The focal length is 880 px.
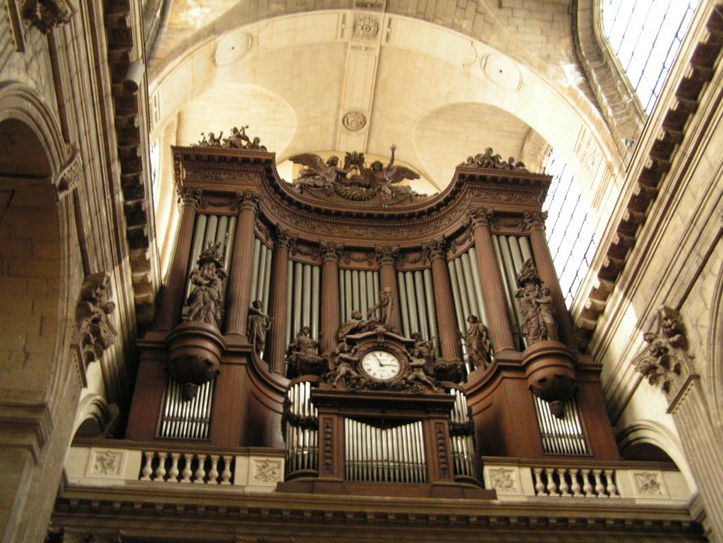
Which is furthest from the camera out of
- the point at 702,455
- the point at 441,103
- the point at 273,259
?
the point at 441,103

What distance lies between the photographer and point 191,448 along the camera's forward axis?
10.7 meters

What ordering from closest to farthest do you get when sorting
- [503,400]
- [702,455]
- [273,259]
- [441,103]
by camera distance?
[702,455], [503,400], [273,259], [441,103]

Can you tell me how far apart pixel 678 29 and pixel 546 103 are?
377 centimetres

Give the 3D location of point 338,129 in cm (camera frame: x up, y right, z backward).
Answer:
(352, -57, -2177)

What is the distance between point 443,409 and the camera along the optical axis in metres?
11.6

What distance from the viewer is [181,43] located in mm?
16922

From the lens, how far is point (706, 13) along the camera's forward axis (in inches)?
413

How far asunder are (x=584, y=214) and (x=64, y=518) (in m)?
12.1

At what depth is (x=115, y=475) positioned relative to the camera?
10.3 meters

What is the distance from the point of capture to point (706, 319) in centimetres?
1066

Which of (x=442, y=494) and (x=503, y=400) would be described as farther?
(x=503, y=400)

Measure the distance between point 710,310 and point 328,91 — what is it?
1253cm

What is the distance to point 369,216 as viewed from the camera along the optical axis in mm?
17188

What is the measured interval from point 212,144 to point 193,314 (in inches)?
203

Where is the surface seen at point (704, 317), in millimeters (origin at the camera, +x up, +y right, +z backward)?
(-563, 4186, -10711)

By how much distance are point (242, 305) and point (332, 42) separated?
858 centimetres

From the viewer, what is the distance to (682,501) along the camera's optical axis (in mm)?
10844

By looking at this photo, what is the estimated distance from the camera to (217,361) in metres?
12.1

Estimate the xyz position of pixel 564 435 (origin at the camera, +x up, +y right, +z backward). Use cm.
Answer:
(-225, 278, -1204)

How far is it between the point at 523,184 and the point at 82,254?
9.07 m

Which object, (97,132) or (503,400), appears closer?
(97,132)
